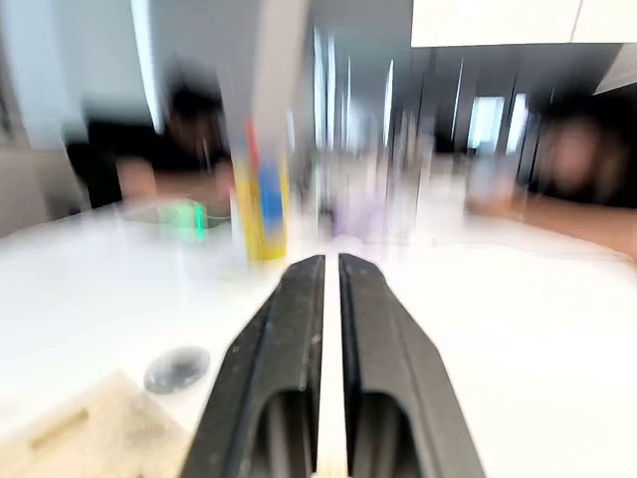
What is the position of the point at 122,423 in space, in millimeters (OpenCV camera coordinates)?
(-145, 124, 220)

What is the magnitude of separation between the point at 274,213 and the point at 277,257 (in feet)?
0.29

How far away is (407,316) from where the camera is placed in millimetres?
66

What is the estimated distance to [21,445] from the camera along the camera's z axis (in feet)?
0.67

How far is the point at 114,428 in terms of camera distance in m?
0.22

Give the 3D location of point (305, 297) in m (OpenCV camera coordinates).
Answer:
(-0.004, 0.010, 0.070)

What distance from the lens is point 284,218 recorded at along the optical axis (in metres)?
0.52

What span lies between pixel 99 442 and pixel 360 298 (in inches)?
9.60

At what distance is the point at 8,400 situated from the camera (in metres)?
0.26

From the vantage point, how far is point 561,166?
804 millimetres

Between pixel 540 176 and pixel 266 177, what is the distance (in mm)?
817

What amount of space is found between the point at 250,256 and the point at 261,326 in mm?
481

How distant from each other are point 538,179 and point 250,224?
32.92 inches

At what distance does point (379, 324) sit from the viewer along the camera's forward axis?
63 millimetres

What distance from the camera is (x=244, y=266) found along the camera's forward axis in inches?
20.99

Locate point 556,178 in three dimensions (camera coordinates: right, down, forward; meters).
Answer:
(0.636, -0.204, 0.820)

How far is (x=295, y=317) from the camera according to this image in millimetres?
65
